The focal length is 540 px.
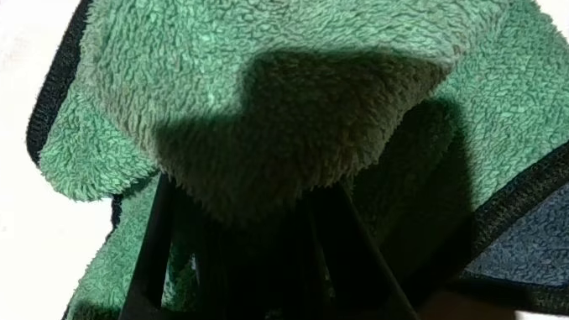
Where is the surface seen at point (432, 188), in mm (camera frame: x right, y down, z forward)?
(35, 7, 136)

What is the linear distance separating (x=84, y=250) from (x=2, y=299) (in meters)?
0.039

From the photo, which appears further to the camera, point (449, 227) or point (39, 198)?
point (39, 198)

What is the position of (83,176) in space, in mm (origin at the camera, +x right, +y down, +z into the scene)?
(-46, 4, 117)

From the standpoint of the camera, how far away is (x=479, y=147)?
0.133 meters

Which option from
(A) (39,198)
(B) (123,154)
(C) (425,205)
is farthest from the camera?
(A) (39,198)

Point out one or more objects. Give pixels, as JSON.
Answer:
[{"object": "green fleece cloth", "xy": [304, 48]}]

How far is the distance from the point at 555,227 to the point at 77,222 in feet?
0.481

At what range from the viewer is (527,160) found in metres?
0.133

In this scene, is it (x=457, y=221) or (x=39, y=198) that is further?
(x=39, y=198)

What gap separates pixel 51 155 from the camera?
0.116m

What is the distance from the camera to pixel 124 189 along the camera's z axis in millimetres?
121

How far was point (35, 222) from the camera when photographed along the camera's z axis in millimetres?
186

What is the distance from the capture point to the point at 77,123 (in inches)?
4.50

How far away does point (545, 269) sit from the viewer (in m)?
0.149

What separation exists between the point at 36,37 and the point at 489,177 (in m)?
0.153

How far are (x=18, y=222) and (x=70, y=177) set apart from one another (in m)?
0.086

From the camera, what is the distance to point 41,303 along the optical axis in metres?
0.186
